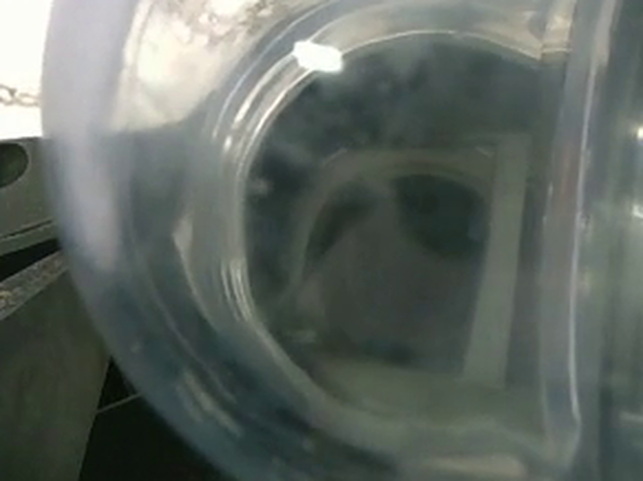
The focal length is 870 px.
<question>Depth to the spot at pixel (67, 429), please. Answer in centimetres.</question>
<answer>13 cm</answer>
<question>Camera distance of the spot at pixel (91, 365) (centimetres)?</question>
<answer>14 cm</answer>
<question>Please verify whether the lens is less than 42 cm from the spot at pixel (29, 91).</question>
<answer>no</answer>
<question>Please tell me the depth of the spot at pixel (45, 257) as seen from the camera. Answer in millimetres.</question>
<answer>145 mm</answer>
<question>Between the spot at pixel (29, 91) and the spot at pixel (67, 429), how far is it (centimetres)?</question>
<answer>52 cm</answer>
